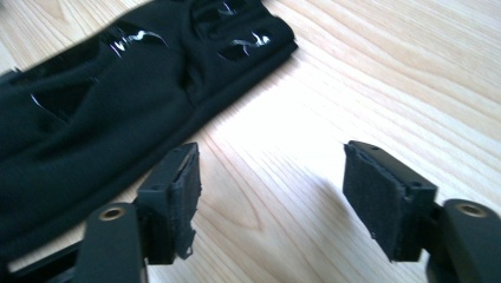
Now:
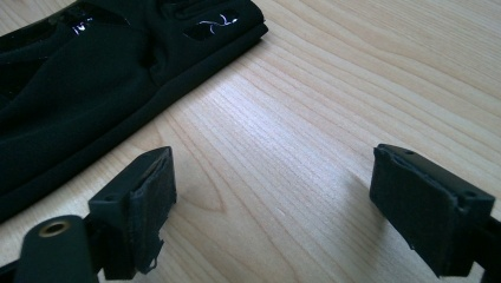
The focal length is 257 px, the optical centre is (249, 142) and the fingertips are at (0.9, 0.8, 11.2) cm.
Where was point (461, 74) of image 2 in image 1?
[493, 93]
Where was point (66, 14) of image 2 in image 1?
[107, 35]
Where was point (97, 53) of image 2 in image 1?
[138, 75]
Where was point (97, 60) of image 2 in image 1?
[139, 82]
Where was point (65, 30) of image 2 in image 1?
[107, 51]
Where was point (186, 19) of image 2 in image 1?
[219, 39]
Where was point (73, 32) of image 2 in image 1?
[115, 53]
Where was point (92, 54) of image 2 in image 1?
[134, 76]
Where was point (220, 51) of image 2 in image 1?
[252, 70]
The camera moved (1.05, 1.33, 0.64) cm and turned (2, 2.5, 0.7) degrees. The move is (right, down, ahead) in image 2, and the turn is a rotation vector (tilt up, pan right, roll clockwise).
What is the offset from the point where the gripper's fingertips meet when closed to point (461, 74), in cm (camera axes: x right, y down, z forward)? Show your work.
Same point in image 1: (493, 93)
Lens distortion: small
Without the rotation = (493, 93) rotated by (-2, -2.5, -0.7) degrees = (471, 101)
Shift in y = 101 − 74 = 27 px
Pixels from centre = 101 − 142 = -41 px
Depth = (focal length × move down − pixels from centre × move ahead) / shift = (257 × 1.33 − (-41) × 0.64) / 27 = (341.81 − (-26.24)) / 27 = 368.05 / 27 = 13.6 cm
Right of the camera = (x − centre x) × depth / focal length = (461 − 249) × 13.6 / 257 = 11.2 cm
Down from the camera = (y − centre y) × depth / focal length = (74 − 142) × 13.6 / 257 = -3.6 cm
From the fingertips = (right, down, depth) − fingertips = (11.2, -3.6, 13.6) − (0.9, 0.8, 11.2) = (10.3, -4.4, 2.4) cm
Is that point where the fingertips would close? no
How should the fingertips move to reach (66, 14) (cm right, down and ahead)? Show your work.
Same point in image 1: (107, 35)
Lens distortion: small
Without the rotation = (107, 35) rotated by (-2, -2.5, -0.7) degrees = (93, 45)
Shift in y = 45 − 14 = 31 px
Pixels from centre = 45 − 142 = -97 px
Depth = (focal length × move down − pixels from centre × move ahead) / shift = (257 × 1.33 − (-97) × 0.64) / 31 = (341.81 − (-62.08)) / 31 = 403.89 / 31 = 13.0 cm
Right of the camera = (x − centre x) × depth / focal length = (66 − 249) × 13.0 / 257 = -9.3 cm
Down from the camera = (y − centre y) × depth / focal length = (14 − 142) × 13.0 / 257 = -6.5 cm
From the fingertips = (right, down, depth) − fingertips = (-9.3, -6.5, 13.0) − (0.9, 0.8, 11.2) = (-10.2, -7.3, 1.8) cm
Is that point where the fingertips would close? no
